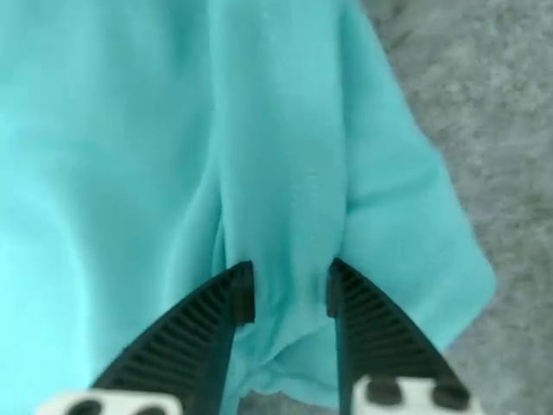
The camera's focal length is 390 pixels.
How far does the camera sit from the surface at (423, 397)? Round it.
0.07 m

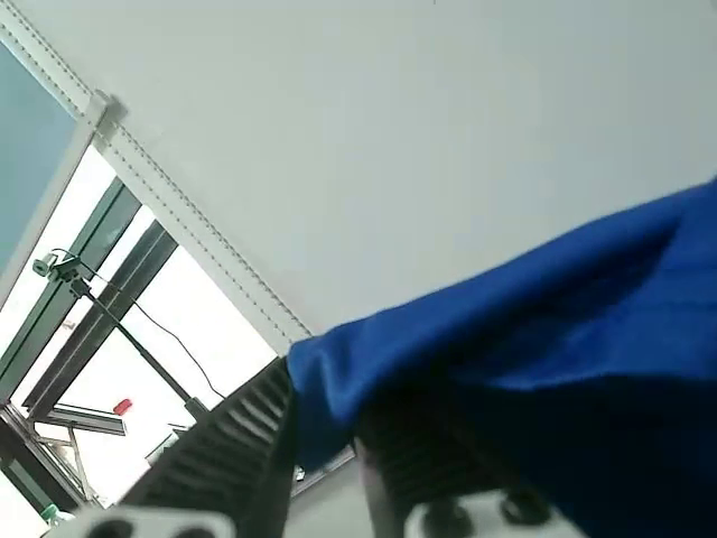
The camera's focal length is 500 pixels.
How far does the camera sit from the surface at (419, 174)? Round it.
0.54 m

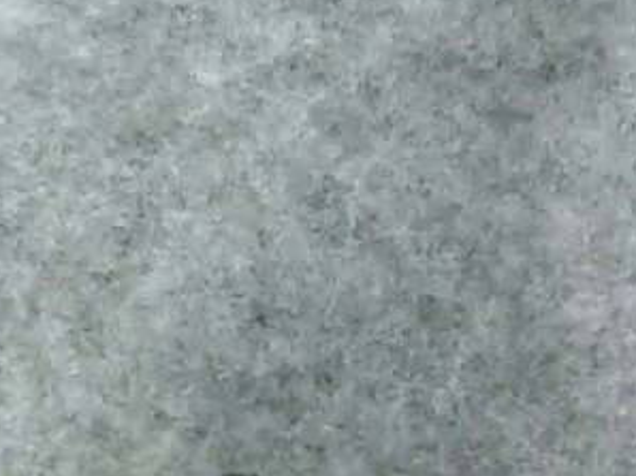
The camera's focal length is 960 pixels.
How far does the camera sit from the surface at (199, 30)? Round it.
0.15 m

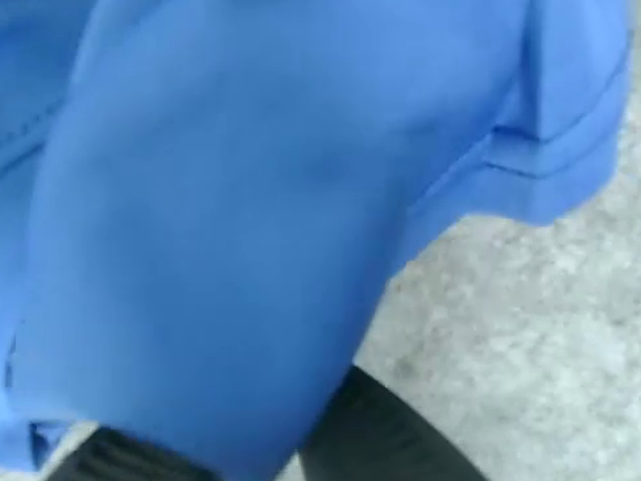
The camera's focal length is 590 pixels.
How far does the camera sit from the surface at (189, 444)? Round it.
0.10 m

